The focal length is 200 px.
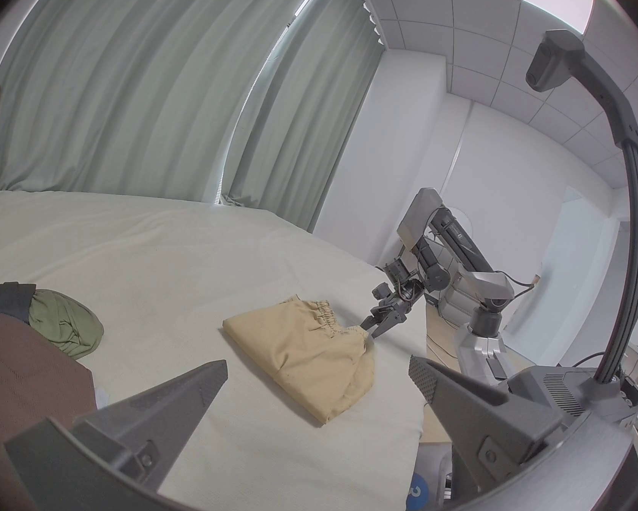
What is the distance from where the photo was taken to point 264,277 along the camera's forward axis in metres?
0.57

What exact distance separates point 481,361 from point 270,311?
0.48 m

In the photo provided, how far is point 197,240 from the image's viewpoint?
62.4 cm

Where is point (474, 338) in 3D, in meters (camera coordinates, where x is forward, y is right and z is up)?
(0.395, 0.395, -0.206)

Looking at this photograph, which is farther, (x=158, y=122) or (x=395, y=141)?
(x=395, y=141)

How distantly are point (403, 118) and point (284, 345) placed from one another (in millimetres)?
2561

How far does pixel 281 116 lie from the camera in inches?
51.84

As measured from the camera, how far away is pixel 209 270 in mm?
483

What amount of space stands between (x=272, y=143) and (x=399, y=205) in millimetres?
1652

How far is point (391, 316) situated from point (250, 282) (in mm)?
366

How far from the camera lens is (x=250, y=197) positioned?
1543 millimetres

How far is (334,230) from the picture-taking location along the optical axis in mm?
2356

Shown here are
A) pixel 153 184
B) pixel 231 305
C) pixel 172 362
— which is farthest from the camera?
pixel 153 184

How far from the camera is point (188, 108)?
82.3 cm

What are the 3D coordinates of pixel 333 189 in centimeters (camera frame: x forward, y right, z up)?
(229.7, 17.6, 78.4)

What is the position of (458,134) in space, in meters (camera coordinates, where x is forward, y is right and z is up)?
(2.166, 1.961, 1.714)

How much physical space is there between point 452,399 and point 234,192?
161.2 centimetres

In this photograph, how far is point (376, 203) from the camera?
2.15 meters

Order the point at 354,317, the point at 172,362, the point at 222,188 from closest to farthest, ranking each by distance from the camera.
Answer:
the point at 172,362, the point at 354,317, the point at 222,188

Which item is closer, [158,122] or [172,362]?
[172,362]

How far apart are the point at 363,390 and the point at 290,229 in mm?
1168

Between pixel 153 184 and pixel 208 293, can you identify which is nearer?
pixel 208 293

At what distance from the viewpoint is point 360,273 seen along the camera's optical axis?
98.8 cm
